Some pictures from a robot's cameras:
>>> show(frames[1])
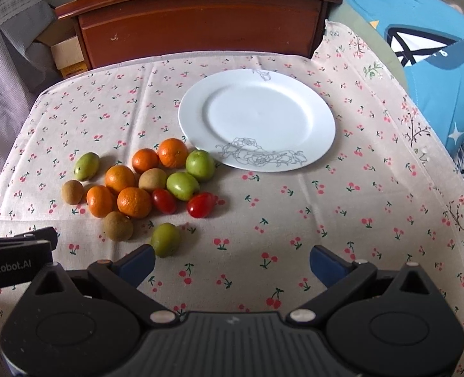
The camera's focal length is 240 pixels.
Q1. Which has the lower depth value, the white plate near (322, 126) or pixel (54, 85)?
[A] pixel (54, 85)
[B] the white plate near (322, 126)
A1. B

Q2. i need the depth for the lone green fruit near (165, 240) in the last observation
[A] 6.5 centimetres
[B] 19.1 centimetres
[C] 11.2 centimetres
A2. B

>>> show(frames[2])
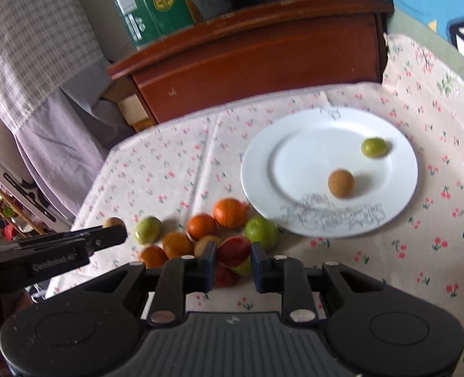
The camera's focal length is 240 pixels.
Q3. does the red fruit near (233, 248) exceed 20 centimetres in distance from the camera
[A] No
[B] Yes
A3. A

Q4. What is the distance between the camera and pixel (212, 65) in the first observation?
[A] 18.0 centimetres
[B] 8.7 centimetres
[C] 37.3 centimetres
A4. C

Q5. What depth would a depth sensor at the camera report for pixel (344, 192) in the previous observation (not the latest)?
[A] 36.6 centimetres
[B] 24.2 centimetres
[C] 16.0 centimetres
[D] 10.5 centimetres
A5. B

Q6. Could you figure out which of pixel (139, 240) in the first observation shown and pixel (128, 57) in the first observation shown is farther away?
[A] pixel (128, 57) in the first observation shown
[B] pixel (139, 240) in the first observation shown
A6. A

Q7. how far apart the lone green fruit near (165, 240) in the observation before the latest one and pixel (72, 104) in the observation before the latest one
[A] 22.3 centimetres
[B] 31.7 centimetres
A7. B

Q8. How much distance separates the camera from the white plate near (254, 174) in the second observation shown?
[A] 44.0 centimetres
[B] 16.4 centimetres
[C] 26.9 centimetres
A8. C

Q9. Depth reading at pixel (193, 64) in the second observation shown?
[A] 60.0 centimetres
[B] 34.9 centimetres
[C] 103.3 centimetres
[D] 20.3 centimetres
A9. B

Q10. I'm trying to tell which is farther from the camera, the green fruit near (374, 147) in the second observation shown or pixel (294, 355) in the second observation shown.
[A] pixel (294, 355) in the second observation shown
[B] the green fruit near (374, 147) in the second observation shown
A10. B

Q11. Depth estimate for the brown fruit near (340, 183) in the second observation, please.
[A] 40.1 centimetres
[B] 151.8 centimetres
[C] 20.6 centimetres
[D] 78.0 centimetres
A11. C

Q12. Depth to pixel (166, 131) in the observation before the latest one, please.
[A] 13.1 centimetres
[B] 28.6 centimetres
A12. B

